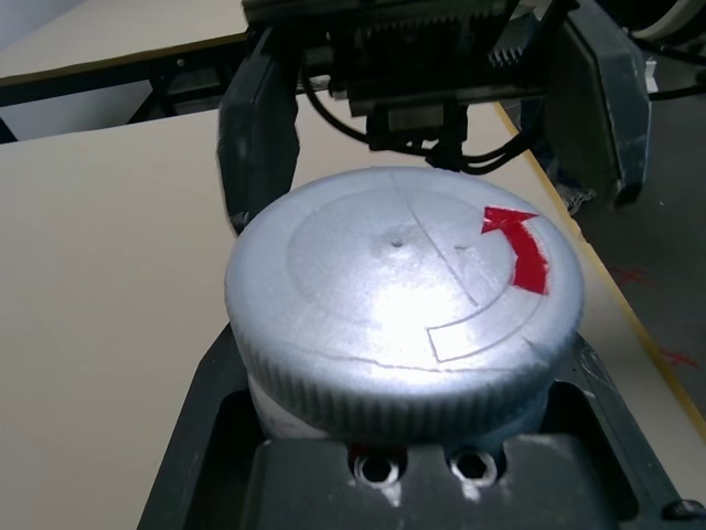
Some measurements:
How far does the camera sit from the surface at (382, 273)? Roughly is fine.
I'd say 3 inches.

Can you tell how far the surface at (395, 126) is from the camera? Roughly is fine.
Roughly 6 inches from the viewpoint.

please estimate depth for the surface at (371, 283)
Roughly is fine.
The surface at (371, 283) sits about 3 inches away.

